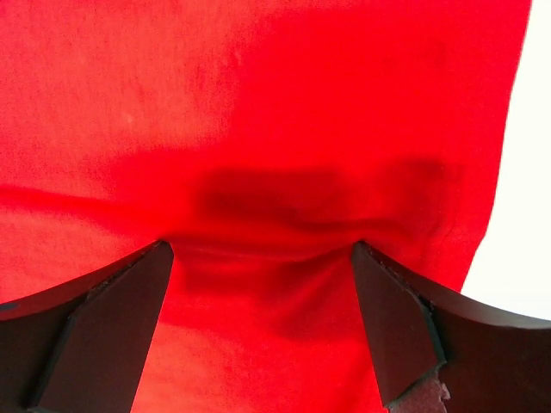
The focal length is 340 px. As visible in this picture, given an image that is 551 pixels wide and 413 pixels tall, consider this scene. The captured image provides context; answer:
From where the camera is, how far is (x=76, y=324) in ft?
0.257

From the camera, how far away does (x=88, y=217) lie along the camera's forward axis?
14.9cm

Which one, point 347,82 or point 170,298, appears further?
point 170,298

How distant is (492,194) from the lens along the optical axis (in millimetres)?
131

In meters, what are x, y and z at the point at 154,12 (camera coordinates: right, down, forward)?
(-0.042, -0.068, 0.114)

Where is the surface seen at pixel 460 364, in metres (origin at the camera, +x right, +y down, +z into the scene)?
(0.035, 0.029, 0.064)

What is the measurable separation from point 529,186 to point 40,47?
19.1 cm

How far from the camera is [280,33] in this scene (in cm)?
11.4

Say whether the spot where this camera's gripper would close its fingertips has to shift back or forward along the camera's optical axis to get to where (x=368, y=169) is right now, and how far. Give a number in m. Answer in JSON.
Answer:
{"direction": "back", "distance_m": 0.018}

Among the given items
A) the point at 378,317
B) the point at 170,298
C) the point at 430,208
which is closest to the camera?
the point at 378,317

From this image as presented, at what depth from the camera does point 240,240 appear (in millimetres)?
146

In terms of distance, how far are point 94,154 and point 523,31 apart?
0.528 feet

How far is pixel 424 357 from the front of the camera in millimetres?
79

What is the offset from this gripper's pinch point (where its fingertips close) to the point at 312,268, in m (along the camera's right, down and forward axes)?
(0.022, 0.009, 0.001)

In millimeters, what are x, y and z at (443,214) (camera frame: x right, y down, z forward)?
(68, 1, 135)

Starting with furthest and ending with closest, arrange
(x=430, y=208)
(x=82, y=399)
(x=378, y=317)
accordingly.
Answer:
(x=430, y=208), (x=378, y=317), (x=82, y=399)

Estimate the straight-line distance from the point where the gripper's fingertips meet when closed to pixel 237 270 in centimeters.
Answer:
1.6

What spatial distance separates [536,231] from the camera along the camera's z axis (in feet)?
0.450

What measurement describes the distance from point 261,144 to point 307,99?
2.4 cm

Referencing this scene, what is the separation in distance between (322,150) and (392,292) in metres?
0.058

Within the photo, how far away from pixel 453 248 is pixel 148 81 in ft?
0.453

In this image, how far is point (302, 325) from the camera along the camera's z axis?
6.42 inches

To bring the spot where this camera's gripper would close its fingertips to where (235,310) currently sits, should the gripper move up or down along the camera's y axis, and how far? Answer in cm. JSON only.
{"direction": "down", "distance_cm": 3.1}

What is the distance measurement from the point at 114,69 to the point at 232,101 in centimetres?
4.5

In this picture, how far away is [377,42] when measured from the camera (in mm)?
113

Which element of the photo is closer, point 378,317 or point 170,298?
point 378,317

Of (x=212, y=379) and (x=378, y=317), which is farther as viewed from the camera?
(x=212, y=379)
